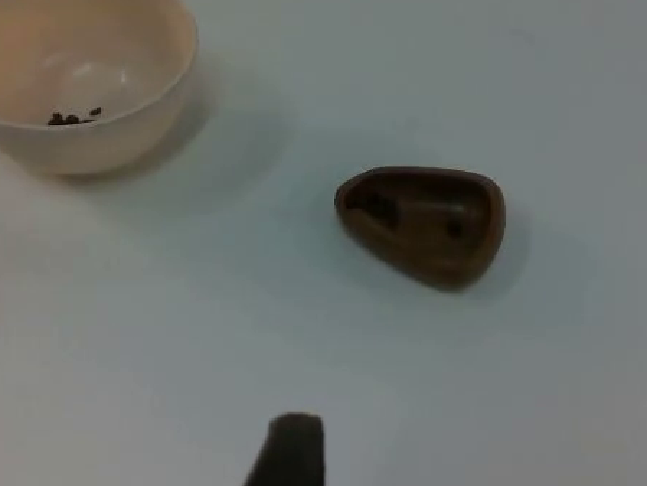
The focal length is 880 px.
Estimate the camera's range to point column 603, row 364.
18 inches
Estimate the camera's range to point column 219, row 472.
16 inches
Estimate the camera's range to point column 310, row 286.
19 inches
